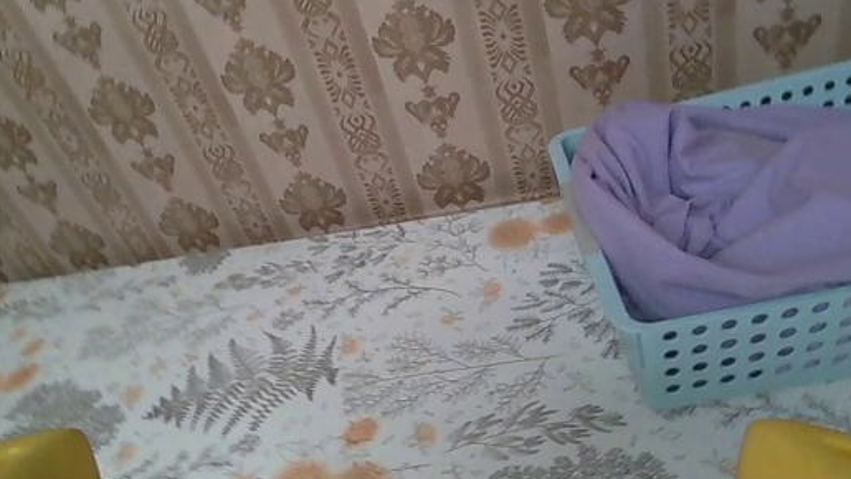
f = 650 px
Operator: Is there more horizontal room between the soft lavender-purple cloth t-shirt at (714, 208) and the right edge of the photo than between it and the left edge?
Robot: no
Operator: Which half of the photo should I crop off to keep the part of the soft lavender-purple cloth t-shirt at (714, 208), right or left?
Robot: left
